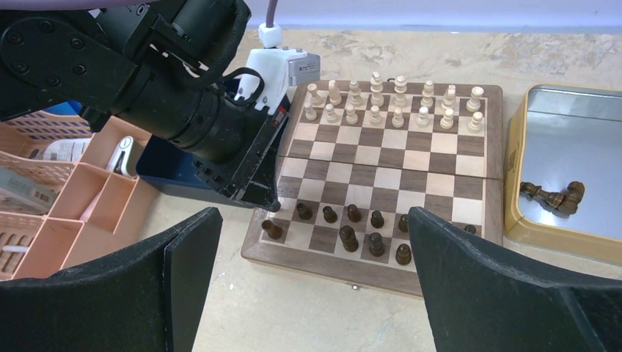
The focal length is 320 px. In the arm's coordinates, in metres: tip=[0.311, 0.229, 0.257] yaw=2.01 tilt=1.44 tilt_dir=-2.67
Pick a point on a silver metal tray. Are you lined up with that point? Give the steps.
Silver metal tray: at (573, 136)
Where the gripper would land, going straight down: (366, 303)
Offset right in the picture ≈ 0.270 m
Offset up in the picture ≈ 0.182 m
Picture right, in the arm's axes = (cos(yaw), sin(yaw)) = (cos(2.01), sin(2.01)) = (-0.425, 0.905)
Picture up, in the arm's axes = (-sin(yaw), cos(yaw)) = (-0.905, -0.425)
Move = offset right × picture right + offset up × picture up = 0.270 × (-0.425, 0.905) + 0.182 × (-0.905, -0.425) = (-0.279, 0.167) m
Goal = tip + move = (0.311, 0.229) + (-0.279, 0.167) = (0.032, 0.396) m
Length of the move = √((-0.279)² + 0.167²) = 0.325 m
Lined up (within 0.02 m)? 0.325 ≥ 0.02, so no
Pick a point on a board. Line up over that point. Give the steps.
Board: at (387, 169)
Where the gripper would land, going straight down: (366, 303)
Offset right in the picture ≈ 0.042 m
Offset up in the picture ≈ 0.153 m
Picture right, in the arm's axes = (cos(yaw), sin(yaw)) = (cos(2.01), sin(2.01)) = (-0.425, 0.905)
Picture up, in the arm's axes = (-sin(yaw), cos(yaw)) = (-0.905, -0.425)
Move = offset right × picture right + offset up × picture up = 0.042 × (-0.425, 0.905) + 0.153 × (-0.905, -0.425) = (-0.156, -0.027) m
Goal = tip + move = (0.311, 0.229) + (-0.156, -0.027) = (0.155, 0.202) m
Length of the move = √((-0.156)² + (-0.027)²) = 0.158 m
Lined up before the move (within 0.02 m)? 0.158 ≥ 0.02, so no
